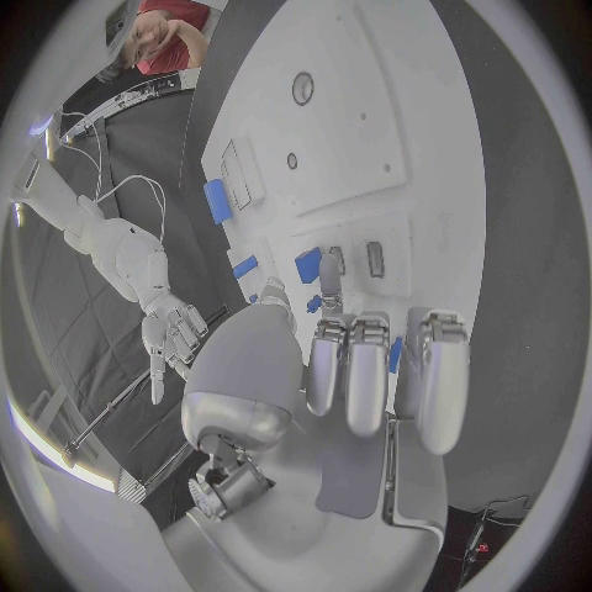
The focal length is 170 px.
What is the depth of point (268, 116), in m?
0.13
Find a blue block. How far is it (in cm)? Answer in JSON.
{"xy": [216, 197], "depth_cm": 24.0}
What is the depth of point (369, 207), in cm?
10.9
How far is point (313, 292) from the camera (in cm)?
20.5
